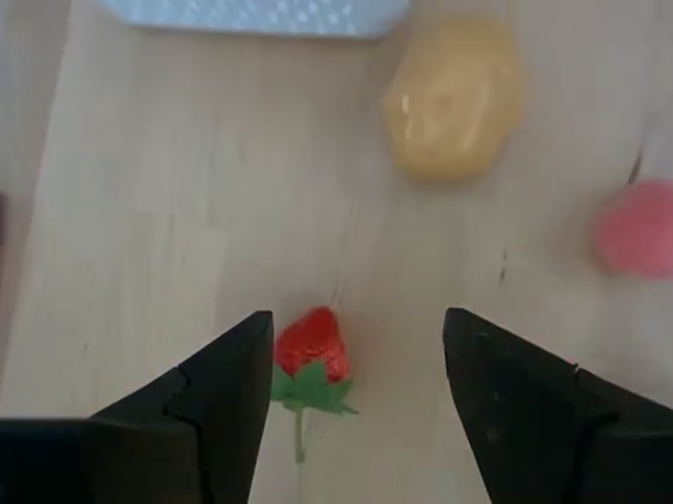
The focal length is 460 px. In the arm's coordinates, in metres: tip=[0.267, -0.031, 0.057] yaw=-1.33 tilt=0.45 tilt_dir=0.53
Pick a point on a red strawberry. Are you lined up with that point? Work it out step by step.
Red strawberry: pixel (311, 341)
Where the gripper would land: (358, 320)
Error right in the image ~ -0.016 m
Error up in the image ~ -0.006 m
Image right, in the arm's axes = (cos(yaw), sin(yaw)) = (cos(-1.33), sin(-1.33)) = (0.238, -0.971)
Image up, in the arm's axes = (-sin(yaw), cos(yaw)) = (0.971, 0.238)
Move = error right * image right + error up * image up = -0.016 * (0.238, -0.971) + (-0.006) * (0.971, 0.238) = (-0.010, 0.014) m
Goal = tip + move = (0.267, -0.031) + (-0.010, 0.014) = (0.257, -0.017) m
Distance to move = sqrt((-0.010)**2 + 0.014**2) = 0.017 m
Lined up (within 0.02 m)? 0.017 < 0.02, so yes
